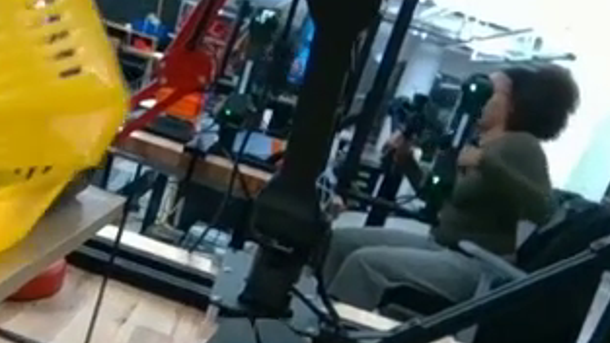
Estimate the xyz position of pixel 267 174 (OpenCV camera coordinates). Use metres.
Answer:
(-0.098, 0.009, 1.597)

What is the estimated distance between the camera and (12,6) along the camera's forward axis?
0.260m

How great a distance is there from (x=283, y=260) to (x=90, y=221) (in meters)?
0.314

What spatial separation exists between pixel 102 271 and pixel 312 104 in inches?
11.53

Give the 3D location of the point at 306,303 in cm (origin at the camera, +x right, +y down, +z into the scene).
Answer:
(0.1, 15.1, 71.9)

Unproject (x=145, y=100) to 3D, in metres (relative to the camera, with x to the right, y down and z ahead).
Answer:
(-0.155, -0.068, 0.602)

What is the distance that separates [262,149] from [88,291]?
1.146 metres

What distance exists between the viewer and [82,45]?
262 mm

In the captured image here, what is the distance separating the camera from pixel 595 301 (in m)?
0.749

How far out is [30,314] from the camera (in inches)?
21.06

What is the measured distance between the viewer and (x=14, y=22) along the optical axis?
25.8 centimetres

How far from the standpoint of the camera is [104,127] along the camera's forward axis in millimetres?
269

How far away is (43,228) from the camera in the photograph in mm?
351

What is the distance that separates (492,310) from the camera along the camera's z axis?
683mm

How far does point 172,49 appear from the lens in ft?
1.957
